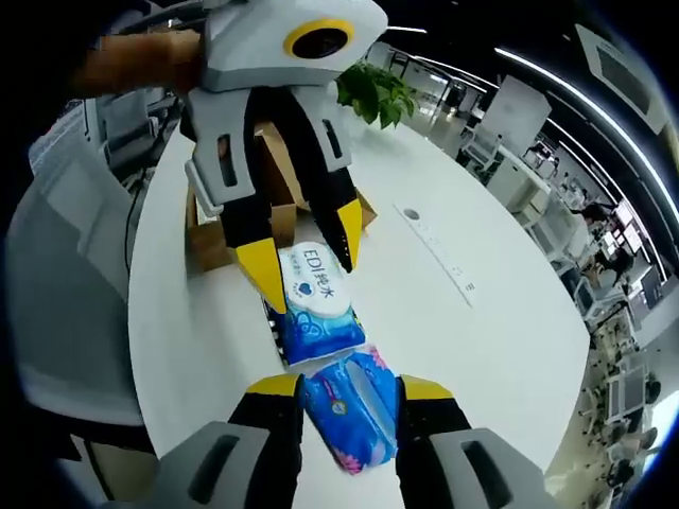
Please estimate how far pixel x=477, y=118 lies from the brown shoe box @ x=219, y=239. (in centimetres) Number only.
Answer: 585.5
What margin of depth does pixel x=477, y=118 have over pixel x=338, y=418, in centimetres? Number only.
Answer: 349.1
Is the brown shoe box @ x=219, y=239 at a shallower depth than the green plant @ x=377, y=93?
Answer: Yes
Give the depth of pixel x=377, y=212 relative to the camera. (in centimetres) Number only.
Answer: 47.3
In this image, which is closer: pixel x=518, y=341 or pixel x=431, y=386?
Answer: pixel x=431, y=386
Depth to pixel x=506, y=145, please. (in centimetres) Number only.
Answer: 337.4
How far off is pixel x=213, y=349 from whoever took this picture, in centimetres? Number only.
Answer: 23.5
